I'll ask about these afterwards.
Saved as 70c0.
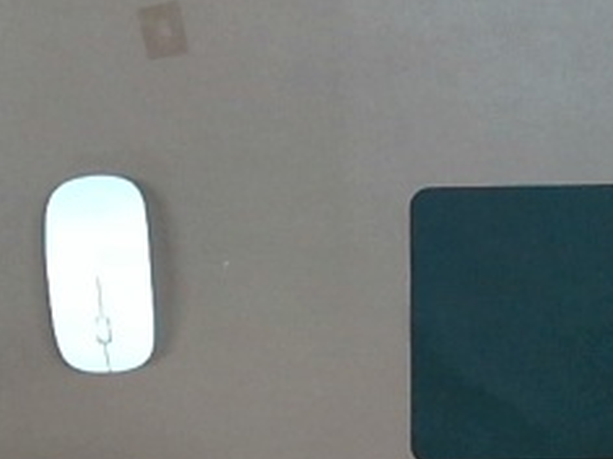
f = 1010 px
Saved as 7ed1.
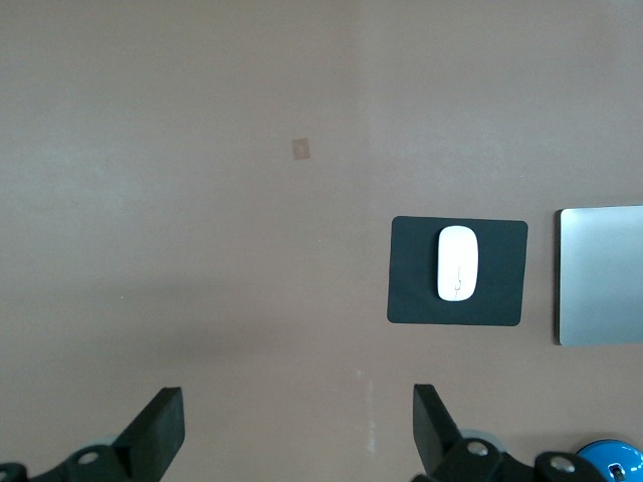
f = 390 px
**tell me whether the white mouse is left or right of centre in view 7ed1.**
right

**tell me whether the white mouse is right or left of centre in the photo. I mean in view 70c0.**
left

